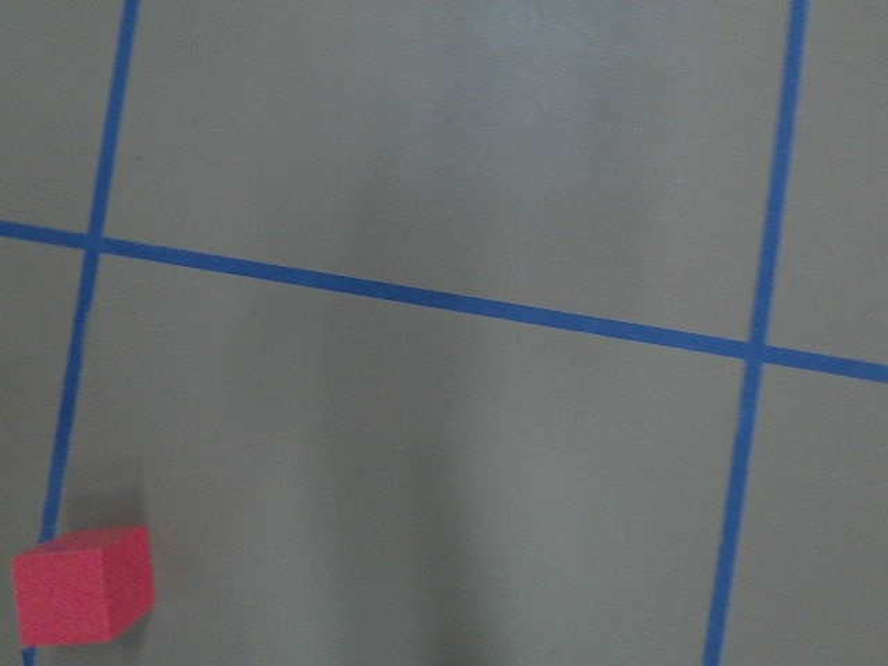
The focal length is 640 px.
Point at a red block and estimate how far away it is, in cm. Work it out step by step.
Pixel: (85, 583)
Opposite edges: (17, 593), (151, 580)
Size in pixels = √((151 − 17)² + (593 − 580)²) = 135 px
Actual size ≈ 7.2 cm
Depth = focal length × actual size ÷ size in pixels = 640 × 7.2 ÷ 135 = 34.1 cm
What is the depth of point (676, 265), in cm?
37.6
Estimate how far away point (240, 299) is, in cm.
38.7
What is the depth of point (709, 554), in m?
0.377
